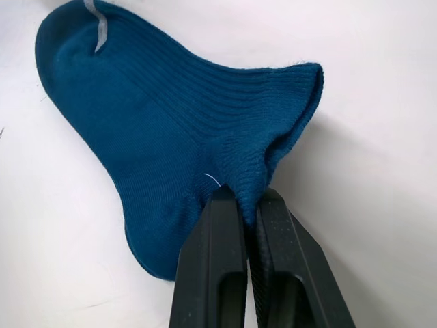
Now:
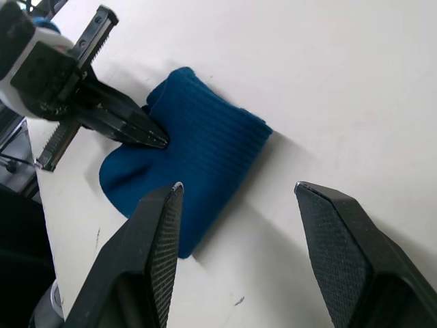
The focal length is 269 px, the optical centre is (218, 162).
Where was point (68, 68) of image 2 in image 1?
out of view
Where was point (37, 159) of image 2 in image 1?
out of view
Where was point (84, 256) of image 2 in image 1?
out of view
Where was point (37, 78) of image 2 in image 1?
out of view
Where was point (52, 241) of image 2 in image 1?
out of view
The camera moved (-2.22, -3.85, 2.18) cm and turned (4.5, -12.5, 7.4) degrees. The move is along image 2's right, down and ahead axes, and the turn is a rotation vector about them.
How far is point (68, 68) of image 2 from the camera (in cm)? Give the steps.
In image 1: out of view, so can't triangulate
Estimated depth: about 17.0 cm
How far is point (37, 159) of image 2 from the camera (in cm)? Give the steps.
In image 1: out of view, so can't triangulate
Estimated depth: about 20.6 cm
